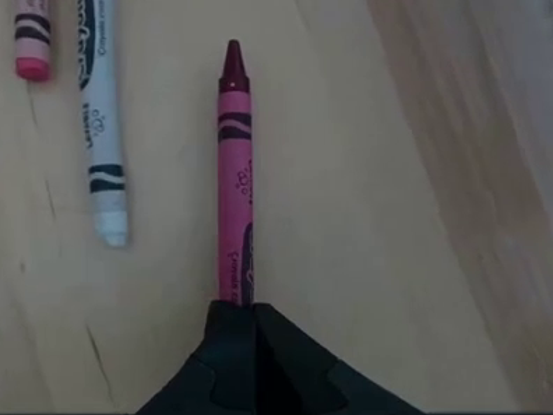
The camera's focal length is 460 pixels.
tool tip to the thin magenta wax crayon (centimeters): 3.6
